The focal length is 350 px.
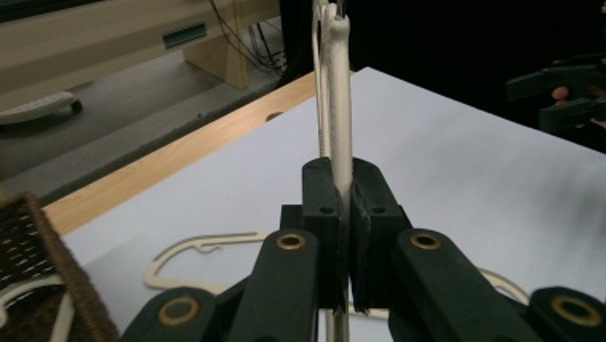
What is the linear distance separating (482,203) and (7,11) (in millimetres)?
1088

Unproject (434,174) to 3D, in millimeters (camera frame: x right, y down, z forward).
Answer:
(188, 5, 499)

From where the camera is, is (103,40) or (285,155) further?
(103,40)

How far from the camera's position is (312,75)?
766mm

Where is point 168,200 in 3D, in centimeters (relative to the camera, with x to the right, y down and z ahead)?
(-18.1, 4.0, 46.5)

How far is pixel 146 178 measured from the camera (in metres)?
0.53

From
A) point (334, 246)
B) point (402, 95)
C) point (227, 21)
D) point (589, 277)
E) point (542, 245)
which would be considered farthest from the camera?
point (227, 21)

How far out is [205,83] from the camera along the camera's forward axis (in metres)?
1.93

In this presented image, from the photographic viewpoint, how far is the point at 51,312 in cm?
34.5

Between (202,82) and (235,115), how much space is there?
4.678ft

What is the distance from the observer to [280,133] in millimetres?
575

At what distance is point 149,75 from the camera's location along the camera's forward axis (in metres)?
2.01

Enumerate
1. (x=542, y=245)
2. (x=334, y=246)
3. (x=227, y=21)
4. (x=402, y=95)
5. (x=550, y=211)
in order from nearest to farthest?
(x=334, y=246) → (x=542, y=245) → (x=550, y=211) → (x=402, y=95) → (x=227, y=21)

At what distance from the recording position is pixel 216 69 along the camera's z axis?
1.96 m

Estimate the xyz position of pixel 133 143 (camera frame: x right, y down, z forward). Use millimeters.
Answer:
(-759, -126, 1543)

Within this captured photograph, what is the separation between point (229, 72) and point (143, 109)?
0.49 meters

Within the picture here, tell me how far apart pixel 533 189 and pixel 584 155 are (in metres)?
0.13

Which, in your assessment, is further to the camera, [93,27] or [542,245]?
[93,27]

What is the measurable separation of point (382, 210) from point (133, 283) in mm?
375

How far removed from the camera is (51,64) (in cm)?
121.3

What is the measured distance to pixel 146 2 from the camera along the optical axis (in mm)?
1334

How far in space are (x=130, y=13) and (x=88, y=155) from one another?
0.62m
